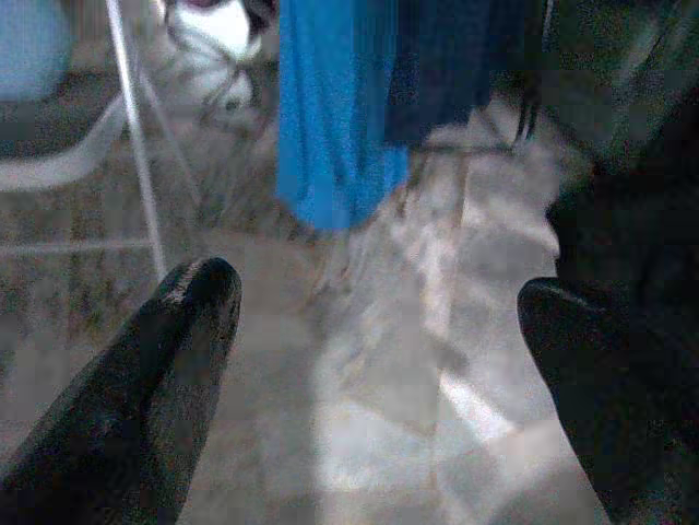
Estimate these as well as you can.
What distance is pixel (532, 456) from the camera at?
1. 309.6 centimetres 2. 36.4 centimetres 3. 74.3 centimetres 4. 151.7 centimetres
3
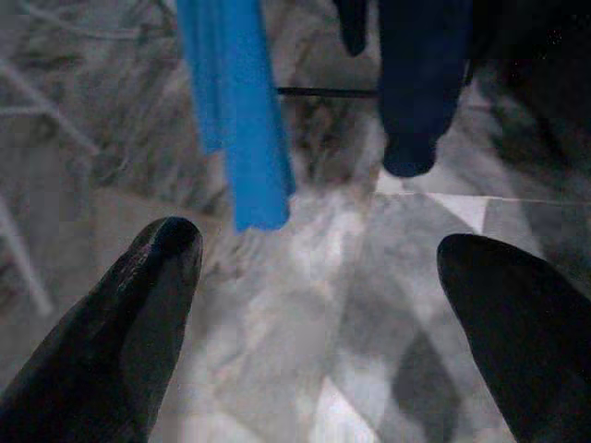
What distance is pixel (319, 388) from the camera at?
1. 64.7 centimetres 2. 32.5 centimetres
1
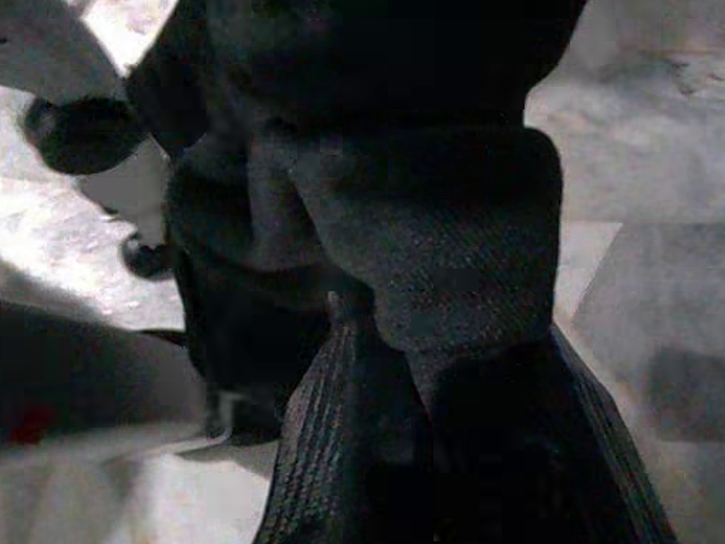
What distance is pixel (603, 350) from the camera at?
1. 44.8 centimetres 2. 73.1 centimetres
2
